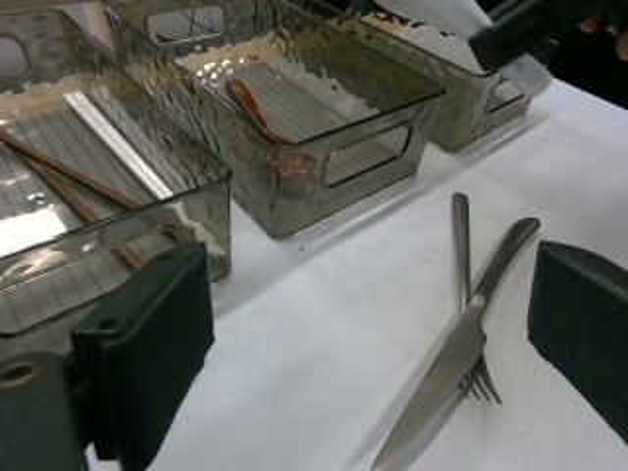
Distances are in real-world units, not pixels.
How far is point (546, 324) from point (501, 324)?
0.19m

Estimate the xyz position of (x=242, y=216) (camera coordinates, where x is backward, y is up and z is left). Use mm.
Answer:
(-304, 13, 50)

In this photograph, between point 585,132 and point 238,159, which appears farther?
point 585,132

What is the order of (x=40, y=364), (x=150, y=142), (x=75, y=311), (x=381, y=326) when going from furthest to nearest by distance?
(x=150, y=142)
(x=381, y=326)
(x=75, y=311)
(x=40, y=364)

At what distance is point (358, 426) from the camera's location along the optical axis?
0.21m

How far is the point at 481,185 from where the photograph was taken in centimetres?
35.8

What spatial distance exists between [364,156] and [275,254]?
0.441ft

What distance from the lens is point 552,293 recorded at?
0.280 feet

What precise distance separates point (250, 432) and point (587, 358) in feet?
0.54

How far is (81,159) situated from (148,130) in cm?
7.4

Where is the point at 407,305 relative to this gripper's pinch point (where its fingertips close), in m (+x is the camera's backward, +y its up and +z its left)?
(-0.150, -0.036, -0.042)

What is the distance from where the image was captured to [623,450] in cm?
20.9

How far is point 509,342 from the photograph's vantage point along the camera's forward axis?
9.81 inches

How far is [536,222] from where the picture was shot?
0.32m

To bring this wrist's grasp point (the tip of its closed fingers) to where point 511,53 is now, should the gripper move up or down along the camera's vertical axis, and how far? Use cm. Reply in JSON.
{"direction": "up", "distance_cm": 10.8}

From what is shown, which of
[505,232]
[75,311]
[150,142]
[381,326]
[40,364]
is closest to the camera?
[40,364]

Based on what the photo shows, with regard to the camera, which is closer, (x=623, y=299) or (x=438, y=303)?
(x=623, y=299)

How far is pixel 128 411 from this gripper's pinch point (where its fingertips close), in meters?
0.07

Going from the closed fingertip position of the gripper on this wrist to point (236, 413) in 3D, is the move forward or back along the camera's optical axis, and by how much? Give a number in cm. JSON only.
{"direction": "forward", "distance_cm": 9.5}

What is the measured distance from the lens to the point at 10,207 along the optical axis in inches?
11.32

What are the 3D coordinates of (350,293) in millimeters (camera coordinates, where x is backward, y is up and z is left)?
(-265, -36, -23)

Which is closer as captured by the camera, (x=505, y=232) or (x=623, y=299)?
(x=623, y=299)

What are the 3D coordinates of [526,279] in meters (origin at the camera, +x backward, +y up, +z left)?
(-0.286, -0.031, -0.148)

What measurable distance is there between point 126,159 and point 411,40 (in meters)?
0.39

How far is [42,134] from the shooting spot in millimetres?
346

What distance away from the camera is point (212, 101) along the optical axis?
10.84 inches

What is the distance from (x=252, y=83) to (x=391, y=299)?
0.29 metres
